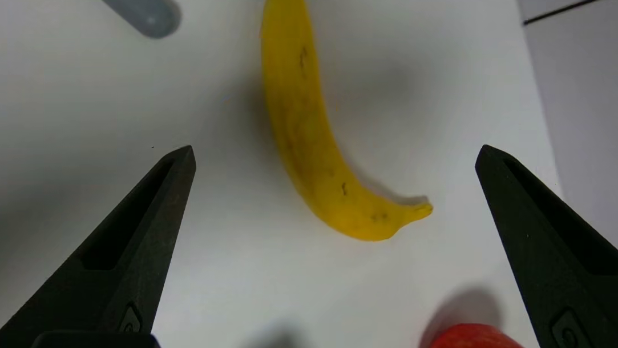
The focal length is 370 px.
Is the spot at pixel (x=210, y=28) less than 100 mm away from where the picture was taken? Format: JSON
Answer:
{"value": false}
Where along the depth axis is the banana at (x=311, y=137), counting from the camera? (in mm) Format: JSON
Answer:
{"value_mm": 244}
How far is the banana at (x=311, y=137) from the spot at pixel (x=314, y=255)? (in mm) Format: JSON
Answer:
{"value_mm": 98}
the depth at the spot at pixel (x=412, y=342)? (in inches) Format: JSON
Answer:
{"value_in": 12.9}
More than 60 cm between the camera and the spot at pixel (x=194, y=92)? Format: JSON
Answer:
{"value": false}
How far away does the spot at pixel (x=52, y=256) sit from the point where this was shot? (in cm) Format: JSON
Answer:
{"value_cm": 22.5}
